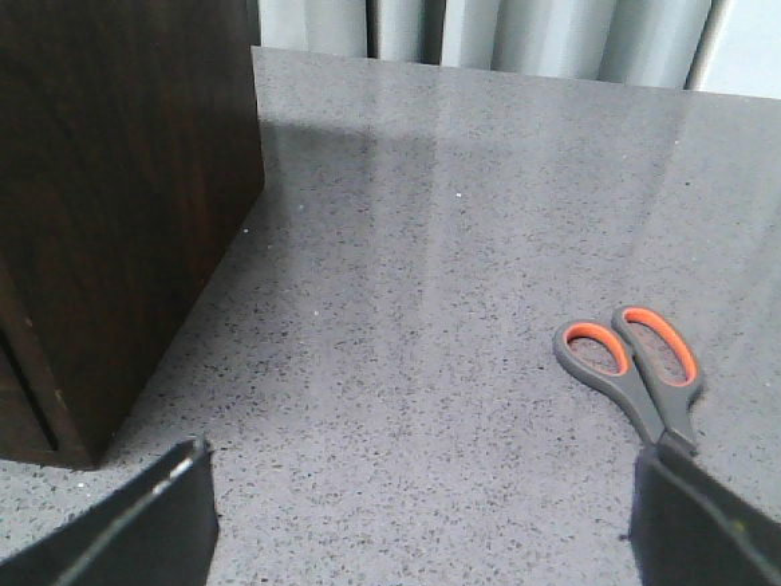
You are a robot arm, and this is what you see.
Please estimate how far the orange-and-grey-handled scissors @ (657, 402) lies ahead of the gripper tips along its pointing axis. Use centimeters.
About 20.8 centimeters.

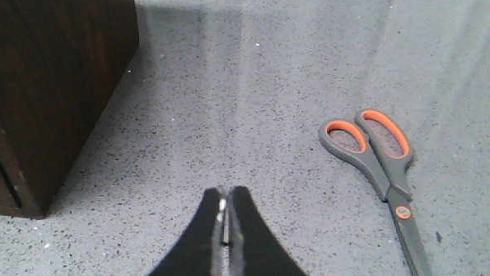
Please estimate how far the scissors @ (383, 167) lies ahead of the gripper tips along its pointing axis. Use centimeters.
About 20.5 centimeters.

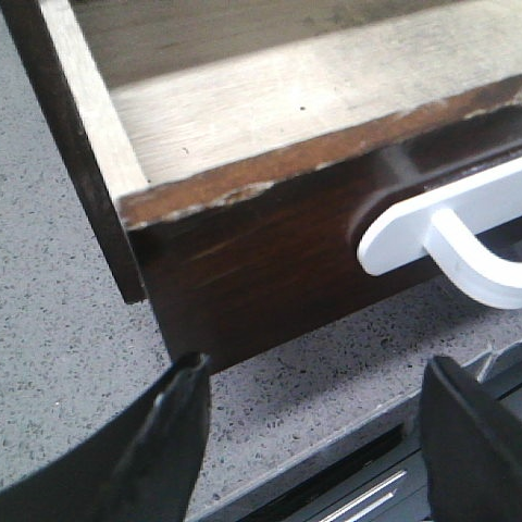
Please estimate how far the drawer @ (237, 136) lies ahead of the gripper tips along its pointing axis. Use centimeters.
About 16.0 centimeters.

